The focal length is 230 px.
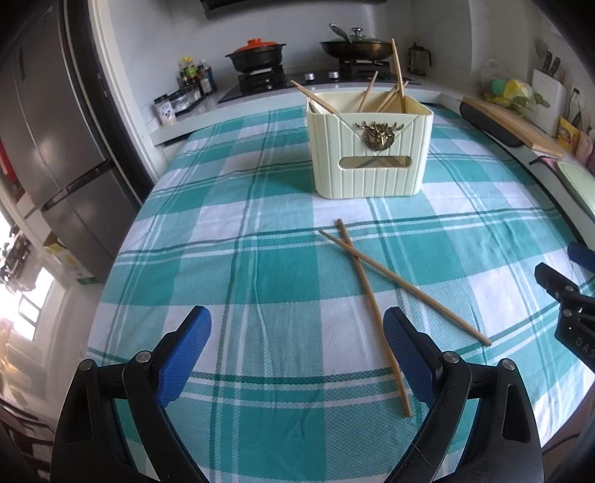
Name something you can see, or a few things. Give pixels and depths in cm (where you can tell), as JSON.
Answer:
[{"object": "teal checked tablecloth", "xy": [260, 268], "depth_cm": 25.6}, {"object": "fridge", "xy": [41, 141]}, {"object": "cream holder box", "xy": [370, 156], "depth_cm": 26.1}, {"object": "red-lidded pot", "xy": [257, 56], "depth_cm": 64.0}]

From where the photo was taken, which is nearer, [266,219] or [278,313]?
[278,313]

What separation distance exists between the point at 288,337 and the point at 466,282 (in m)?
0.198

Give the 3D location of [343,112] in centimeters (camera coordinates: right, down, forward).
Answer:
(7.5, -21.1, 31.4)

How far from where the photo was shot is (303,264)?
0.250 metres

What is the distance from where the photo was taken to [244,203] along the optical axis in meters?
0.338

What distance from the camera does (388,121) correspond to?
0.710ft

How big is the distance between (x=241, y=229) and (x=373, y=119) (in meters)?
0.216

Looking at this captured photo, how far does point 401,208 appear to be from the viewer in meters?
0.286

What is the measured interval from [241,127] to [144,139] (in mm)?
353

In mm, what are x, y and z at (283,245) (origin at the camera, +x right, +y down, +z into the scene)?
(-15, 0, 272)

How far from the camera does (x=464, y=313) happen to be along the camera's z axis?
179mm

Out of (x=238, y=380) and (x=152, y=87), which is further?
(x=152, y=87)

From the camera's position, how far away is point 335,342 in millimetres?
190

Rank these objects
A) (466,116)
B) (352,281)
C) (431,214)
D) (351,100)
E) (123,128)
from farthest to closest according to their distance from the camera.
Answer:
1. (123,128)
2. (466,116)
3. (351,100)
4. (431,214)
5. (352,281)

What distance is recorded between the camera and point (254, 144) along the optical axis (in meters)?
0.478

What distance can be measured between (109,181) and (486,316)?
1.089 metres

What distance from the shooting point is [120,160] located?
0.596m
